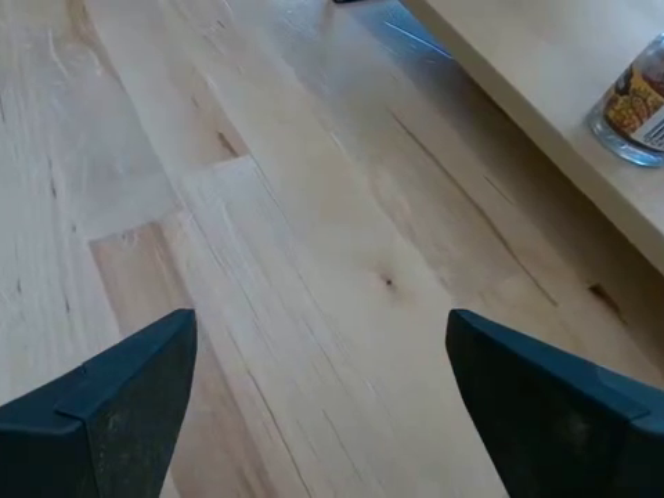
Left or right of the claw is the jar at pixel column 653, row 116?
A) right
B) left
A) right
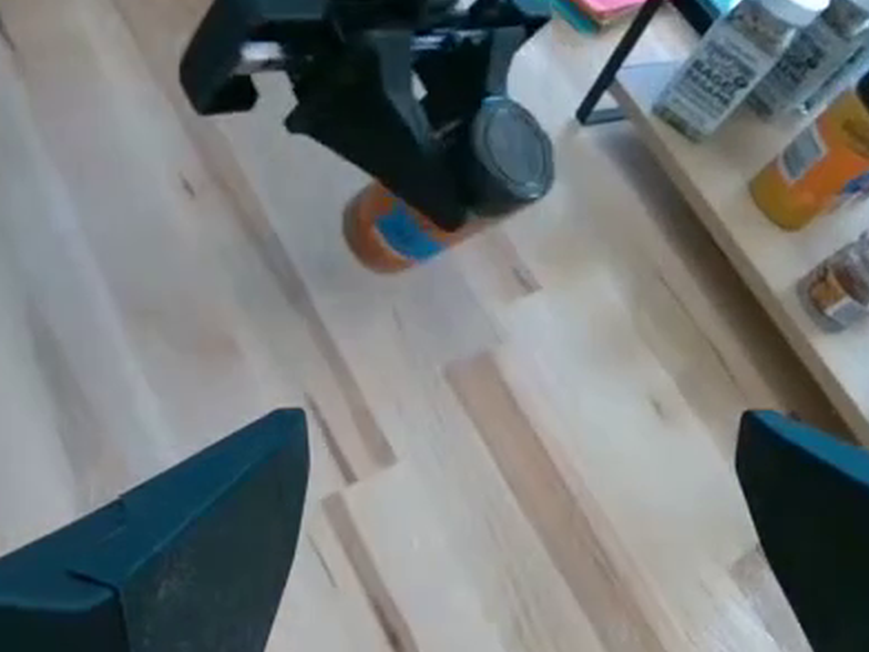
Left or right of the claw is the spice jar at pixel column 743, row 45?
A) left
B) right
B) right
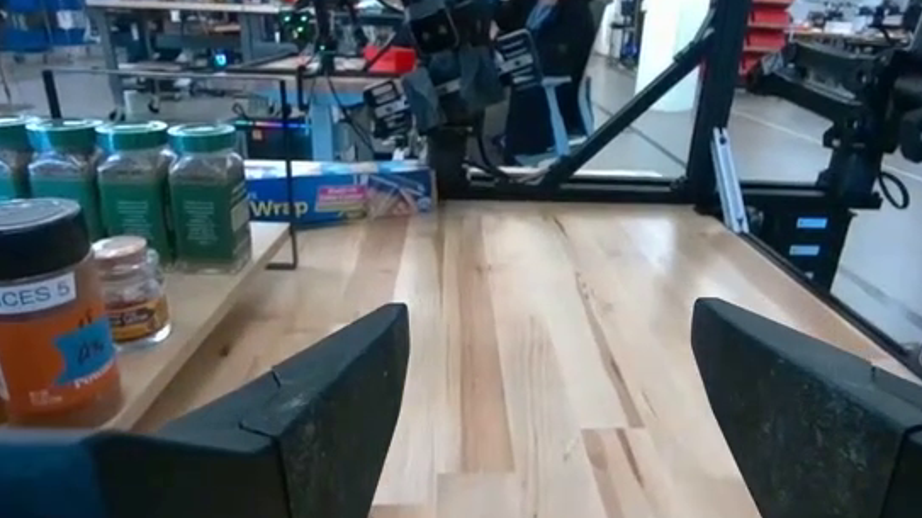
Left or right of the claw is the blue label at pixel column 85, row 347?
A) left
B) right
A) left
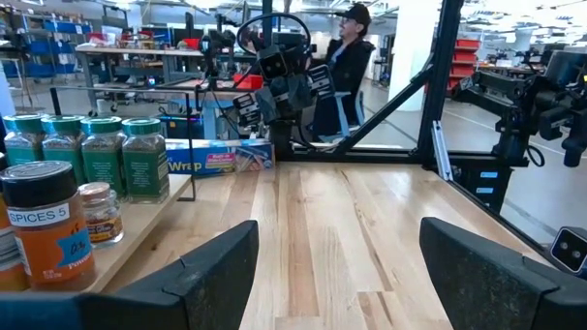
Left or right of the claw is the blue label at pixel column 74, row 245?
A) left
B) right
A) left
